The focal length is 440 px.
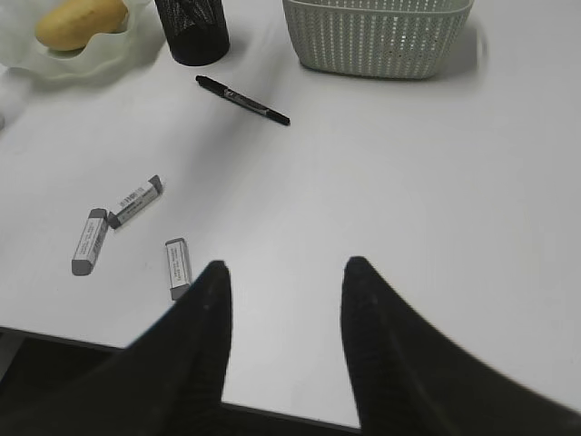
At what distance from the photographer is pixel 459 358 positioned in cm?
7.5

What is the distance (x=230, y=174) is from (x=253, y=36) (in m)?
0.23

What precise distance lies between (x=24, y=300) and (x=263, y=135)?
0.870 ft

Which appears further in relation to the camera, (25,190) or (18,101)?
(18,101)

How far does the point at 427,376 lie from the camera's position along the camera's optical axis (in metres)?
0.07

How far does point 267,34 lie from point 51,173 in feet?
1.02

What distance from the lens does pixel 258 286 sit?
368mm

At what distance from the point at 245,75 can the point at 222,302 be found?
469 millimetres

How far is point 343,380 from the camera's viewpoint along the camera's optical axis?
12.59 inches

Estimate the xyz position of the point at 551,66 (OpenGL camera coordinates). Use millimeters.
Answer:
(293, 151, -508)

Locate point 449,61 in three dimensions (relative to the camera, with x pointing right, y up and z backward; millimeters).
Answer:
(184, 163, -525)

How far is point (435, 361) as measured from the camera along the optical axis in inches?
2.89

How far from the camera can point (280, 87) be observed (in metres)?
0.52

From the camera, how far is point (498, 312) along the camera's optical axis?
1.118 ft

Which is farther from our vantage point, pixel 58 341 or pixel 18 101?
pixel 18 101

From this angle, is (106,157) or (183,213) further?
(106,157)

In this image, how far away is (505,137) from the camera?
0.45 meters
